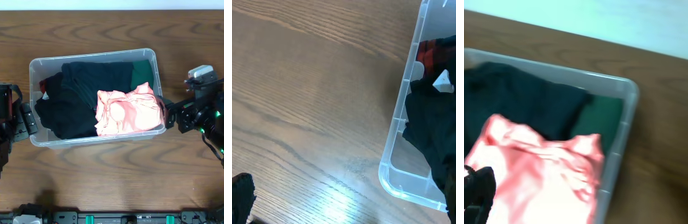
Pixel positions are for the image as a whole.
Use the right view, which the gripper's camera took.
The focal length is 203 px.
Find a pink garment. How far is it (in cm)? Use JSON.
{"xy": [537, 171], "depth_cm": 26.1}
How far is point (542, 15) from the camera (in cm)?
65.1
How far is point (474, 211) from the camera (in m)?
0.083
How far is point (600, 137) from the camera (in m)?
0.303
